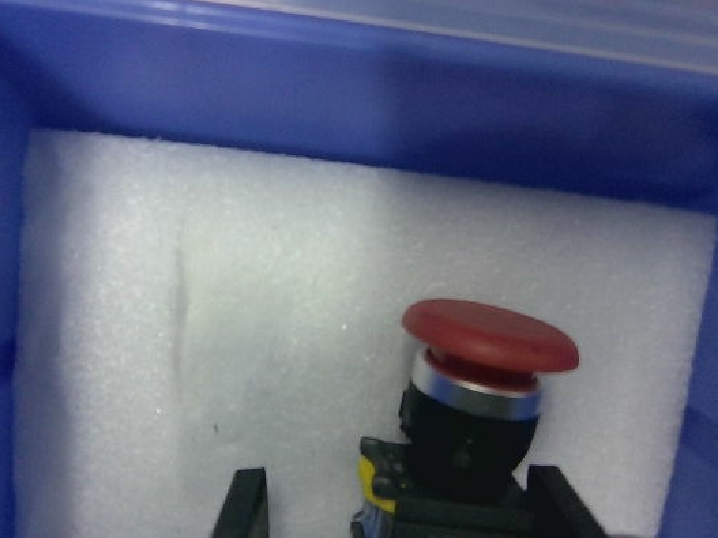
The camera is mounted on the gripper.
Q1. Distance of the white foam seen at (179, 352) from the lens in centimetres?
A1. 15.4

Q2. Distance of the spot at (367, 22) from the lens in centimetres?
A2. 11.5

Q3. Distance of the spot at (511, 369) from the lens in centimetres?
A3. 12.9

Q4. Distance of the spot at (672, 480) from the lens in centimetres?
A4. 17.1

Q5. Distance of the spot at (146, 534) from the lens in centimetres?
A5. 15.8

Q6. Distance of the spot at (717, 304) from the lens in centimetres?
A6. 16.1

